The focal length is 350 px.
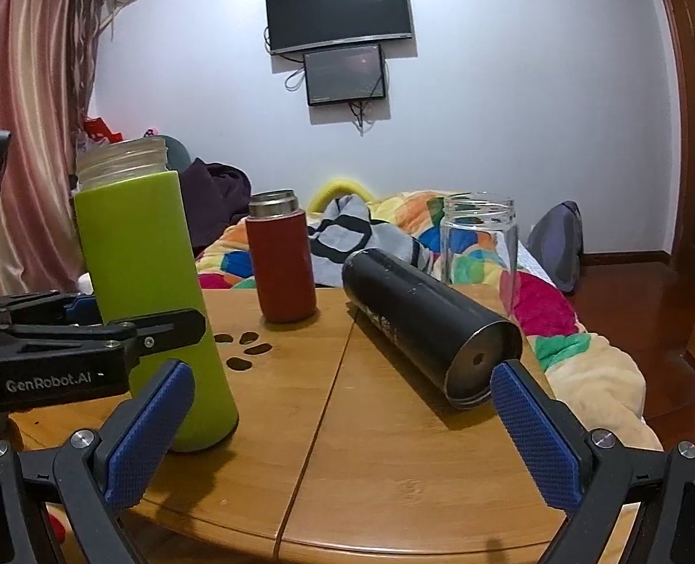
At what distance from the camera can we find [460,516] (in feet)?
0.47

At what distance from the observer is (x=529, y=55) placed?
1.40 meters

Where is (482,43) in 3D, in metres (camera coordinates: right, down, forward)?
(0.707, -1.218, 1.418)

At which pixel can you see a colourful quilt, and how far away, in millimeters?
(548, 320), 491 millimeters

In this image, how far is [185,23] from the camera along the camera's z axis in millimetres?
1524

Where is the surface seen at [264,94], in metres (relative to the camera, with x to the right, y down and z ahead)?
(-0.451, -1.014, 1.687)

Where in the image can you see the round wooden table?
(394,434)

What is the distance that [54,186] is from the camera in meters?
1.44

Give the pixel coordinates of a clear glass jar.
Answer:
[479, 246]

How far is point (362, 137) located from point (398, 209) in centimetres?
86.4

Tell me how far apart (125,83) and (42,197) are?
0.95 meters

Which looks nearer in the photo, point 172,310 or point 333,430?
point 172,310

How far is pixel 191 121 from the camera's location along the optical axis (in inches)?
70.50

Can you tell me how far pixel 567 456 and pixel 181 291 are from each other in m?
0.17

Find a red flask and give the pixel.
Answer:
(282,257)

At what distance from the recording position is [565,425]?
7.0 cm

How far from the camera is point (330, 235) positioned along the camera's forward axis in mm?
675

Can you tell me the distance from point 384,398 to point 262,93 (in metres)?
1.89

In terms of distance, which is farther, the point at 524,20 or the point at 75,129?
the point at 75,129

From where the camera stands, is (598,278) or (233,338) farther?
(598,278)

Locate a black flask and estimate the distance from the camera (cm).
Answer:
(422, 326), 23.0 cm

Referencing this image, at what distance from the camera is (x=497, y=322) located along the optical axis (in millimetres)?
197
